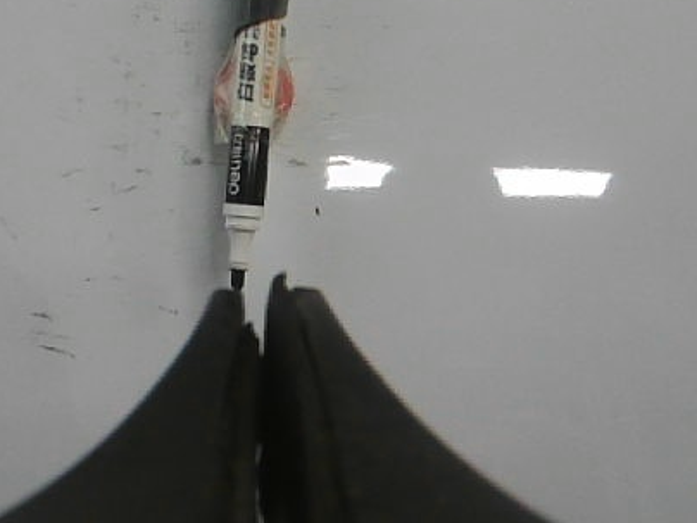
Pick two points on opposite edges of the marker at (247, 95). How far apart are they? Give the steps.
Actual size ≈ 1.7 cm
Edge pixels: (231, 94), (277, 99)
Apparent size = sqrt((277 - 231)^2 + (99 - 94)^2) = 46 px
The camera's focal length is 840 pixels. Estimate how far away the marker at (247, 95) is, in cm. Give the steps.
Depth = focal length * actual size / apparent size = 840 * 1.7 / 46 = 31.0 cm
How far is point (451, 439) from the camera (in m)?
0.327
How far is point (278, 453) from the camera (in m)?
0.099
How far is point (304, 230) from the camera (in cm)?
32.9
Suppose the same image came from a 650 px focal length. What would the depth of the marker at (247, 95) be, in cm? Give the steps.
Depth = focal length * actual size / apparent size = 650 * 1.7 / 46 = 24.0 cm
